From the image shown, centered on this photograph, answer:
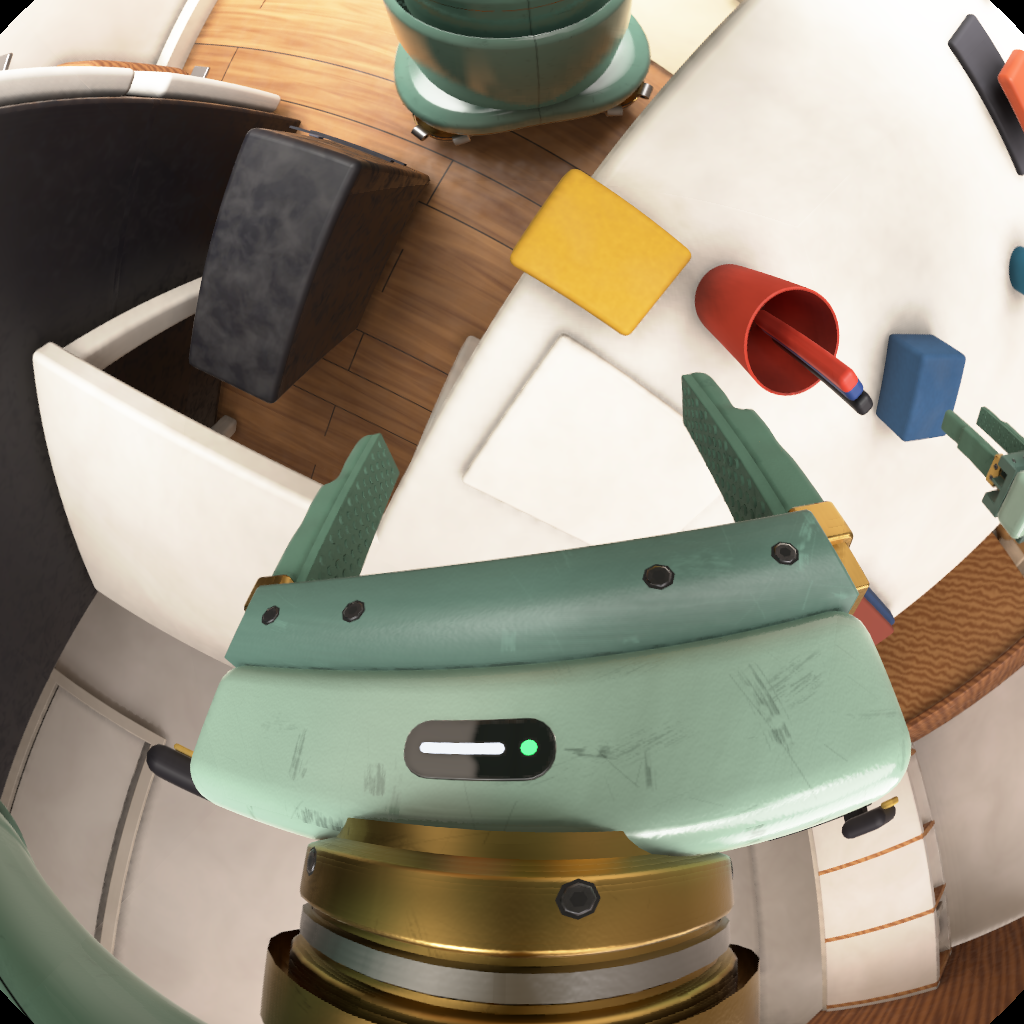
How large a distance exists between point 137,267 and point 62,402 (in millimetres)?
320

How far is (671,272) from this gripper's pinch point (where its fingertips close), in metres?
0.183

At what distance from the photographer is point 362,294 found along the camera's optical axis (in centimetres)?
86.7

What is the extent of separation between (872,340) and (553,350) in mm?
333

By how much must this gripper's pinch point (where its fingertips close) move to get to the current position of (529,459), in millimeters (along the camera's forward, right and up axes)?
(248, 10, 18)

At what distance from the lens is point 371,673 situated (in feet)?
0.192

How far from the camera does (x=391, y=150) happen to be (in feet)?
2.338

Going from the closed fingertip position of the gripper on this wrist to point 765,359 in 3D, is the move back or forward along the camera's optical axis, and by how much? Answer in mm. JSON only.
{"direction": "forward", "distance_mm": 120}

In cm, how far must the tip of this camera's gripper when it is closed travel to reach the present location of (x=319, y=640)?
10.8

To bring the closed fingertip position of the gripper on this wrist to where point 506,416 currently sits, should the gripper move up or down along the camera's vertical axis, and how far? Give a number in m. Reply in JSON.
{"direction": "up", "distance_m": 0.053}

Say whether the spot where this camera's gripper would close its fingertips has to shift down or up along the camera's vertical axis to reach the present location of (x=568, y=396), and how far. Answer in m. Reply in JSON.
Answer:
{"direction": "up", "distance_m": 0.068}

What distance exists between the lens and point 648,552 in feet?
0.206

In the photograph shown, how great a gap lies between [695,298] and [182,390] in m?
1.234

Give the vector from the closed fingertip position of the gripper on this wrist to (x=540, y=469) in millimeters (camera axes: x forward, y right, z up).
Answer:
(255, 21, 9)

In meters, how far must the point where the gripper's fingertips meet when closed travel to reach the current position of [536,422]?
0.227

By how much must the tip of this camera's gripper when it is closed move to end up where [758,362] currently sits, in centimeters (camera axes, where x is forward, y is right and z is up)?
(12.0, 18.0, 8.2)

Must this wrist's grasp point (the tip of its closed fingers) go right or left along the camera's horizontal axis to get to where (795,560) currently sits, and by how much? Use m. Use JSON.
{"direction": "right", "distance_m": 0.036}

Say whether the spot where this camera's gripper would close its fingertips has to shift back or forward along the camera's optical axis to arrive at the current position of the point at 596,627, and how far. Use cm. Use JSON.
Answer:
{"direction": "back", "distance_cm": 9.4}

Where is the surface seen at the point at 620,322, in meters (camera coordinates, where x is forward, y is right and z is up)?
(0.263, 0.074, 0.130)

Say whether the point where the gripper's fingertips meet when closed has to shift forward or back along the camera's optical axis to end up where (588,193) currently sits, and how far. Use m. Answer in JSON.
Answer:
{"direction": "forward", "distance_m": 0.057}
